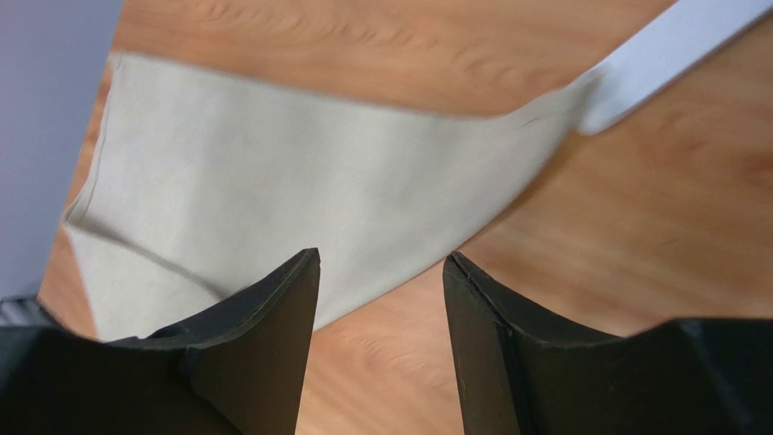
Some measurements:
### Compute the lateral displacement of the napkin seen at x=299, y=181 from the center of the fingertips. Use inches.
My estimate is 2.5 inches left.

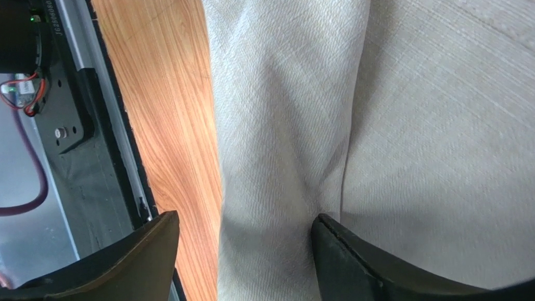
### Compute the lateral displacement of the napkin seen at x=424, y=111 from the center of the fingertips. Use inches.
My estimate is 2.6 inches right.

